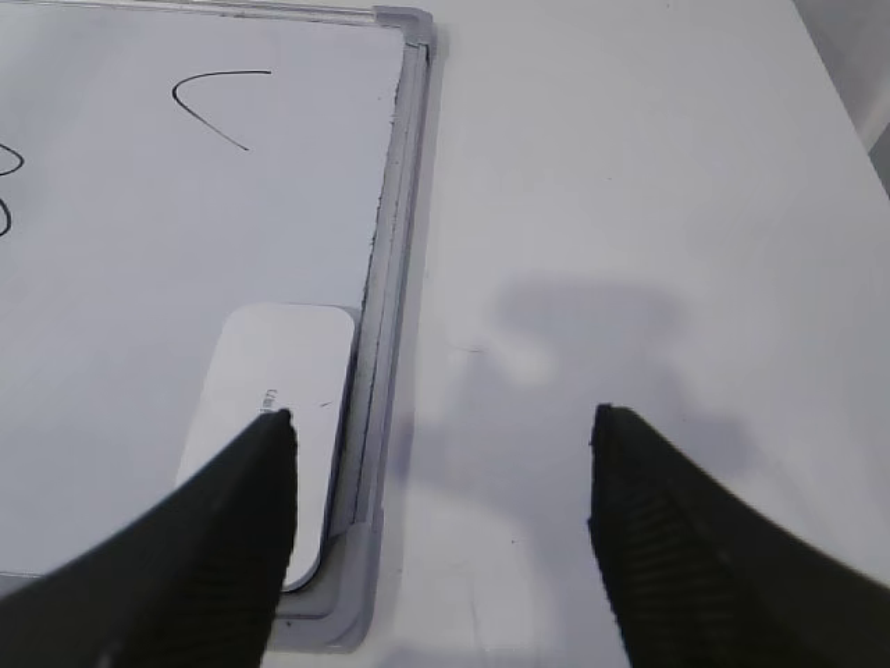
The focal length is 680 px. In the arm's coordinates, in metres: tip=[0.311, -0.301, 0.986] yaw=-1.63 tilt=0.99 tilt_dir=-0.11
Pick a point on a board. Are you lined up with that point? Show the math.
Board: pixel (309, 181)
Going straight down, the gripper lands at: (401, 623)
Error right in the picture ~ -0.061 m
Error up in the picture ~ 0.256 m
Picture right, in the arm's axes = (cos(yaw), sin(yaw)) = (cos(-1.63), sin(-1.63)) = (-0.059, -0.998)
Picture up, in the arm's axes = (-sin(yaw), cos(yaw)) = (0.998, -0.059)
Move = error right * picture right + error up * picture up = -0.061 * (-0.059, -0.998) + 0.256 * (0.998, -0.059) = (0.259, 0.046) m
New position = tip + move = (0.311, -0.301) + (0.259, 0.046) = (0.570, -0.255) m
Distance to move = sqrt(0.259**2 + 0.046**2) = 0.263 m
Lined up (within 0.02 m)? 0.263 >= 0.02, so no
